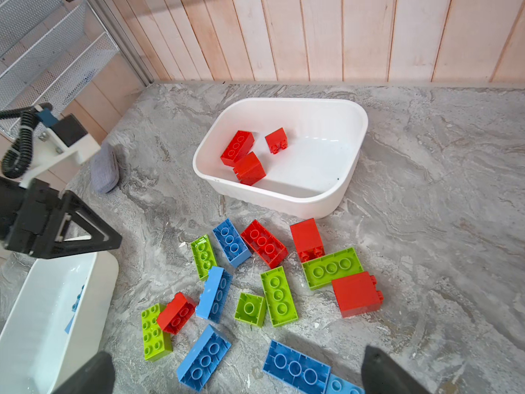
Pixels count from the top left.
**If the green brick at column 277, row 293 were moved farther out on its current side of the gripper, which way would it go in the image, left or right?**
right

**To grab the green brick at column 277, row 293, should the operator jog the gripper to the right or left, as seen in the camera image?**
right

